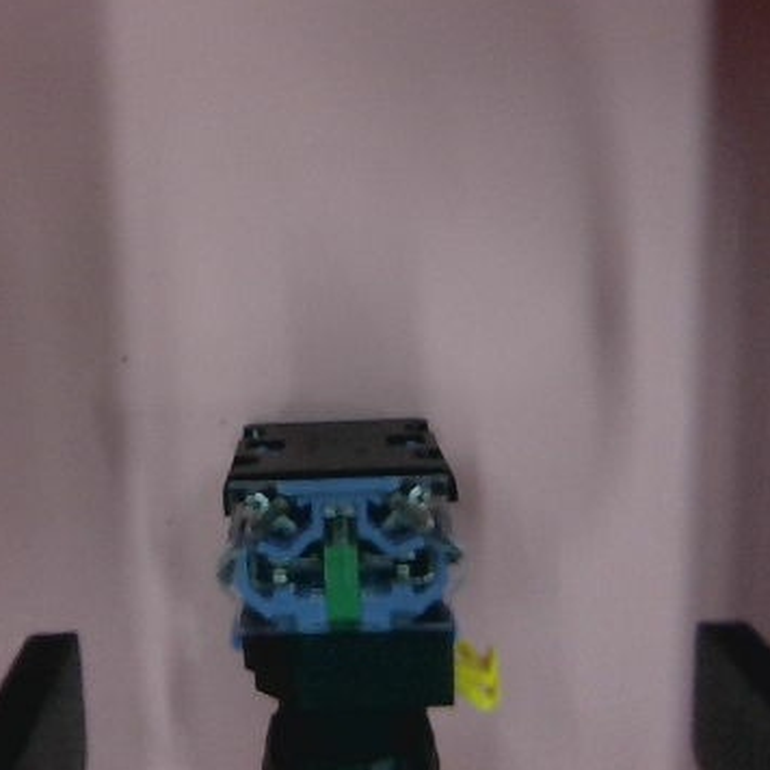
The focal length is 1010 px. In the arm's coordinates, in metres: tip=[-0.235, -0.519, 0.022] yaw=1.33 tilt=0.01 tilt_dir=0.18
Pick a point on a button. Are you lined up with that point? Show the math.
Button: pixel (399, 719)
Going straight down, the gripper lands at: (381, 650)
Gap right in the image ≈ 0.002 m
Gap up in the image ≈ -0.009 m
Image right, in the arm's axes = (cos(yaw), sin(yaw)) = (cos(1.33), sin(1.33)) = (0.238, 0.971)
Image up, in the arm's axes = (-sin(yaw), cos(yaw)) = (-0.971, 0.238)
Move = gap right × image right + gap up × image up = 0.002 × (0.238, 0.971) + (-0.009) × (-0.971, 0.238) = (0.009, 0.000) m
Target = tip + move = (-0.235, -0.519) + (0.009, 0.000) = (-0.226, -0.519) m
Distance to move = √(0.009² + 0.000²) = 0.009 m
Lined up (within 0.02 m)? 0.009 < 0.02, so yes
